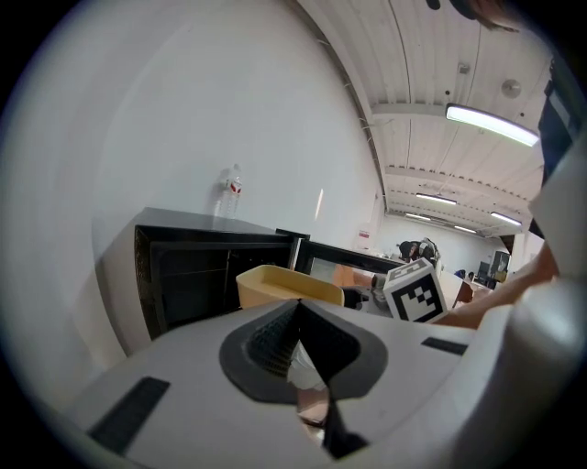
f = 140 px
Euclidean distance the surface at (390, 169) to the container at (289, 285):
3763 mm.
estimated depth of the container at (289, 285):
285 mm.
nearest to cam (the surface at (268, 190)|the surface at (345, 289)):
The surface at (345, 289).
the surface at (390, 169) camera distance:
2797 mm.
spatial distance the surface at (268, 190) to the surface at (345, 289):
639 mm.
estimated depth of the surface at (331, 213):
1415 mm.
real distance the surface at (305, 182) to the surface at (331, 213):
566 mm.
